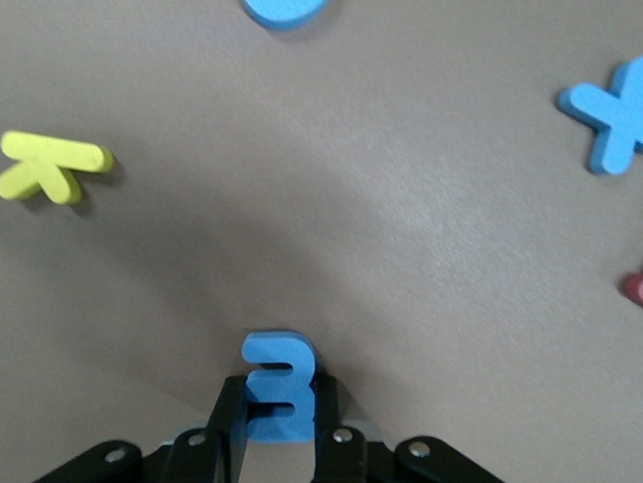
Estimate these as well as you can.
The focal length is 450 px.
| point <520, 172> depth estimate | 0.149 m |
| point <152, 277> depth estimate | 0.150 m |
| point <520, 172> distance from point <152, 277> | 0.127 m |
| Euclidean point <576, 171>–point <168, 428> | 0.163 m |
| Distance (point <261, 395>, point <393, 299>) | 0.054 m |
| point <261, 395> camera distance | 0.146 m |
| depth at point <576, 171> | 0.149 m |
